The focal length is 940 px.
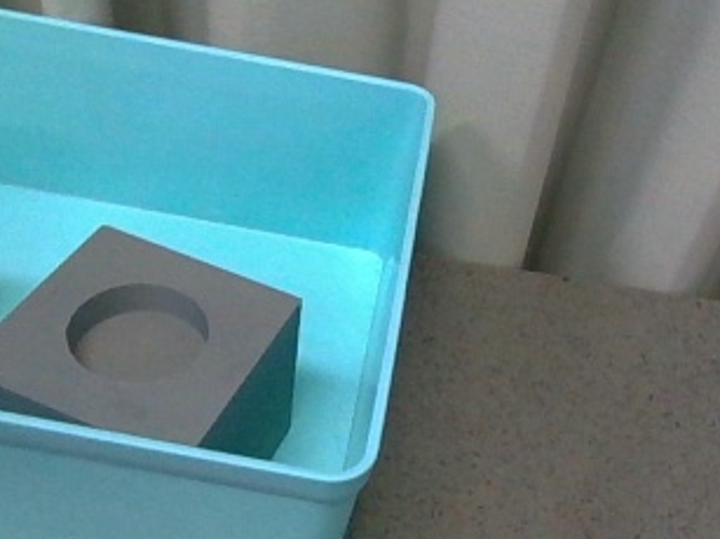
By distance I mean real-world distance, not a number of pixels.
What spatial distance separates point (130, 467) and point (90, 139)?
0.253 meters

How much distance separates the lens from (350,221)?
50.4 centimetres

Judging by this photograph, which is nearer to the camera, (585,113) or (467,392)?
(467,392)

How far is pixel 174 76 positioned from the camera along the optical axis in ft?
1.527

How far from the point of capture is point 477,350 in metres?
0.469

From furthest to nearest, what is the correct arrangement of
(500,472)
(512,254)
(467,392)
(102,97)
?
(512,254) → (102,97) → (467,392) → (500,472)

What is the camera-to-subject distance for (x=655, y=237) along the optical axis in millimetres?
512

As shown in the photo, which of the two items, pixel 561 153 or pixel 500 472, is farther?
pixel 561 153

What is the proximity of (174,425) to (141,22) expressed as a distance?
273 mm

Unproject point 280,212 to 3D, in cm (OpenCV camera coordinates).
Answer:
(-4.2, -3.0, 50.6)

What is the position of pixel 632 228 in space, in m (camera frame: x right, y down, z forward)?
(0.151, -0.022, 0.519)

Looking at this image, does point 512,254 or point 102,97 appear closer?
point 102,97

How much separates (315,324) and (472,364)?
8.0 centimetres

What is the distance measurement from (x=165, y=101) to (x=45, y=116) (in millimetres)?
65

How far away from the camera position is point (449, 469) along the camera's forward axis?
0.407 metres

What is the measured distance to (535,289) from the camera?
20.19 inches

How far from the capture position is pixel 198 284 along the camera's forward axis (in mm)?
359

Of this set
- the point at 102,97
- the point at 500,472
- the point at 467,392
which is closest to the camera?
the point at 500,472

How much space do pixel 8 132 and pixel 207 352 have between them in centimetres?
23.1

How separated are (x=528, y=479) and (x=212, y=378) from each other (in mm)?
162

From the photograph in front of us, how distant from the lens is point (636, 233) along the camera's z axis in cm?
51.8

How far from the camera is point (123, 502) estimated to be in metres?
0.302

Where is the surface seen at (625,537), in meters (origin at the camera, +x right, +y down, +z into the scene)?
(0.114, 0.115, 0.389)
